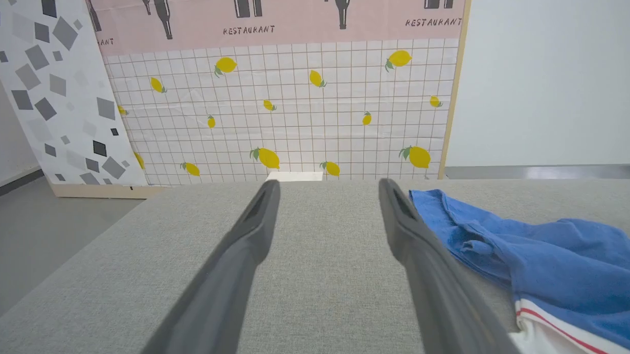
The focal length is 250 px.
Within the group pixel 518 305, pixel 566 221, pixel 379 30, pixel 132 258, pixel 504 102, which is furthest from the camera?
pixel 504 102

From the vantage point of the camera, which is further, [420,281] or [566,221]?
[566,221]

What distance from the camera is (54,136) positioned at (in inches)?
41.19

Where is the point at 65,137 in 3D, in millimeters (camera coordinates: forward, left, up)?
(1046, 1097, 174)

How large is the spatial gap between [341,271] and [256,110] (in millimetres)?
772

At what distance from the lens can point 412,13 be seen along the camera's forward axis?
73.6 centimetres

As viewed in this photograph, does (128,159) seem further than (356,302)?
Yes

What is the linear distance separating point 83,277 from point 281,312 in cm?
26.1

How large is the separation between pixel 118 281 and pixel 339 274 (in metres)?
0.254

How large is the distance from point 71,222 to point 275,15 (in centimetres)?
120.0

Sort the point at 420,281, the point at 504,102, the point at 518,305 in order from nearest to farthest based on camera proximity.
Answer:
the point at 420,281, the point at 518,305, the point at 504,102

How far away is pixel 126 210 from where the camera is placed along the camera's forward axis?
1099mm

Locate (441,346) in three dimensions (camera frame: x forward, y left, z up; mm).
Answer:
(54, -28, -38)

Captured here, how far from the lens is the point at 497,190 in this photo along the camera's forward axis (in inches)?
16.11

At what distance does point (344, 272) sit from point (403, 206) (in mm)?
200

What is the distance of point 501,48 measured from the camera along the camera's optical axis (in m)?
0.891

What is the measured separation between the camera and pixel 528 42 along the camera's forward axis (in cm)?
87.3

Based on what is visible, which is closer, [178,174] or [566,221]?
[566,221]

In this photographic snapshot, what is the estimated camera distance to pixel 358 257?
28.5 cm

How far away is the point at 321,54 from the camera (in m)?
0.809

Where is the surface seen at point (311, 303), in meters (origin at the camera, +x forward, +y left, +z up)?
(0.240, 0.004, -0.121)

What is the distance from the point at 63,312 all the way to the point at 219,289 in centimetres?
32.7

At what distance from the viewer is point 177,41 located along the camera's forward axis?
0.822 m
